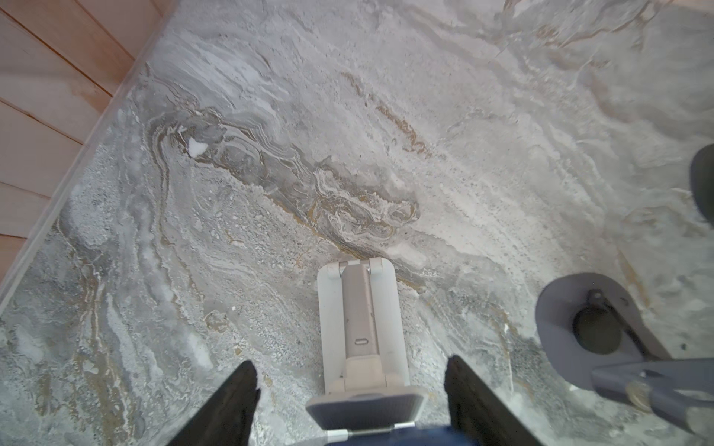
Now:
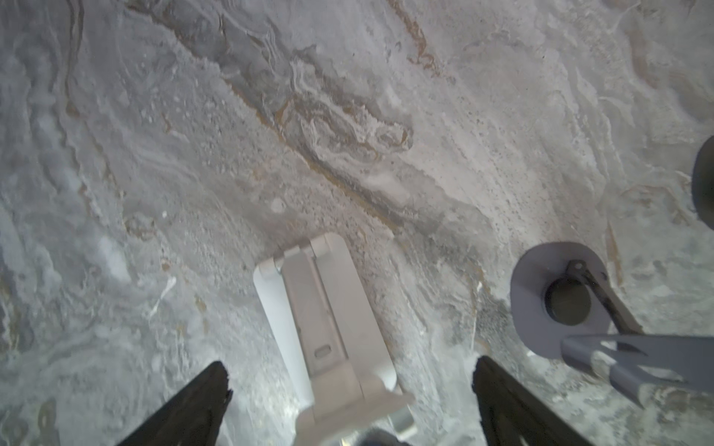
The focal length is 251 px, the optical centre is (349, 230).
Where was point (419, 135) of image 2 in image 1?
[424, 206]
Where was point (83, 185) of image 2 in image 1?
[175, 295]
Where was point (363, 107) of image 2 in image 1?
[374, 194]
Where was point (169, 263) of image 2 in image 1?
[240, 348]
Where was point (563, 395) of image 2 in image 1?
[620, 428]
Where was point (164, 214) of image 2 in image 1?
[233, 308]
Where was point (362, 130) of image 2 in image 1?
[377, 212]
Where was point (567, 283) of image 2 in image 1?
[591, 312]
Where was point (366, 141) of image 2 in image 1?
[381, 219]
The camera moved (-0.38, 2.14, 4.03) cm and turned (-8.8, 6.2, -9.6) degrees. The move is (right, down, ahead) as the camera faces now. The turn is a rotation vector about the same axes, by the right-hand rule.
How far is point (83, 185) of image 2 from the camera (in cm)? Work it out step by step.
Match in image 1: (175, 295)
Lens distortion: small
Corrected for the turn = (175, 295) rotated by (8.8, -6.2, 9.6) degrees = (129, 225)
Disparity in x = 129 - 83 = 46 px
Pixels from centre = 129 - 349 = -220 px
Depth = (focal length * move right - pixels from centre * move ahead) / disparity = (251 * (-0.38) - (-220) * 4.03) / 46 = (-95.38 - (-886.6)) / 46 = 791.22 / 46 = 17.2 cm
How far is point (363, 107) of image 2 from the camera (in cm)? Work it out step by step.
Match in image 1: (374, 194)
Lens distortion: small, but non-square pixels can throw off triangulation
Depth ~ 18.8 cm
